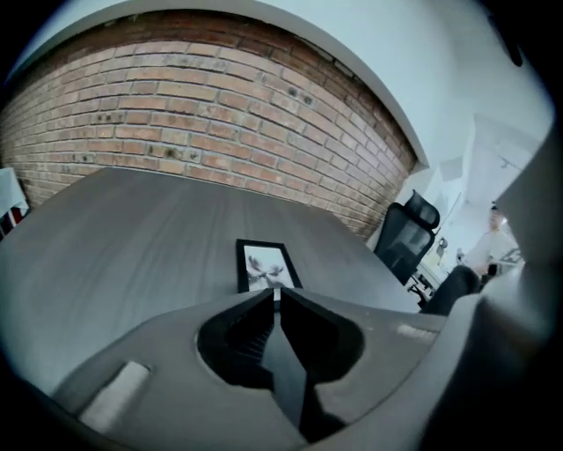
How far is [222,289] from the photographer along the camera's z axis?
188 mm

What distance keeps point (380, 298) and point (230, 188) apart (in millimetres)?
654

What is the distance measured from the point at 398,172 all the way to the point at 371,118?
1.739 feet

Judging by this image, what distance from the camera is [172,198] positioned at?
0.327m

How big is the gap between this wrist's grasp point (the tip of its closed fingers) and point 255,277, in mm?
127

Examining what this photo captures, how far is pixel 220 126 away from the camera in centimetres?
41.0

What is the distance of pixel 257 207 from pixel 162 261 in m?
0.340

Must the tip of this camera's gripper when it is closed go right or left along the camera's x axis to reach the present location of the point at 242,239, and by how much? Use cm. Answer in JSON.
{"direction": "left", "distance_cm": 9.2}

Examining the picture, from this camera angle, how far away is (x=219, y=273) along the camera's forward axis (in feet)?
0.685

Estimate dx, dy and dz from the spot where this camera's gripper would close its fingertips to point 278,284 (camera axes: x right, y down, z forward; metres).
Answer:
(-0.011, 0.053, 0.112)

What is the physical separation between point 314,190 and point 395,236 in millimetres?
682

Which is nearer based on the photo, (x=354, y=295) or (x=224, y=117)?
(x=354, y=295)

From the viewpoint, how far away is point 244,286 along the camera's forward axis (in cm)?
19.9

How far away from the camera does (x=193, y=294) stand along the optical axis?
162 millimetres

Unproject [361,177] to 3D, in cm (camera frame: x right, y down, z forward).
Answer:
(49.9, -28.5, 72.4)

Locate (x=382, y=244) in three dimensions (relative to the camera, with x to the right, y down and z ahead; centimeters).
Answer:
(69.3, 14.2, 77.1)

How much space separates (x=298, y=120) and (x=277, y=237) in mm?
488

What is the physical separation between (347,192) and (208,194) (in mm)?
747

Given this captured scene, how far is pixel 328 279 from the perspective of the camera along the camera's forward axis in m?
0.290

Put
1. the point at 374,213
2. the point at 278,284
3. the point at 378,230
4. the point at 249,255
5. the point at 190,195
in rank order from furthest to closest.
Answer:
1. the point at 378,230
2. the point at 374,213
3. the point at 190,195
4. the point at 249,255
5. the point at 278,284

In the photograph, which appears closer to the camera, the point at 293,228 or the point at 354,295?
the point at 354,295

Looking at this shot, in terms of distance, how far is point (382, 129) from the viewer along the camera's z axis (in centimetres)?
57.3

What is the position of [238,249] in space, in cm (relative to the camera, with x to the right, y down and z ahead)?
(-8.4, 5.3, 26.0)

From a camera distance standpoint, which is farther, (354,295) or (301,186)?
(301,186)

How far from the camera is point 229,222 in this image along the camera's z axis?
1.111 feet

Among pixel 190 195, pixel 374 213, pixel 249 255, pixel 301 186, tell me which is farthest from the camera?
pixel 374 213

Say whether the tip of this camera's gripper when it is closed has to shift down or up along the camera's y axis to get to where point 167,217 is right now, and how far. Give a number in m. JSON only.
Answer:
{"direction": "up", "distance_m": 0.069}
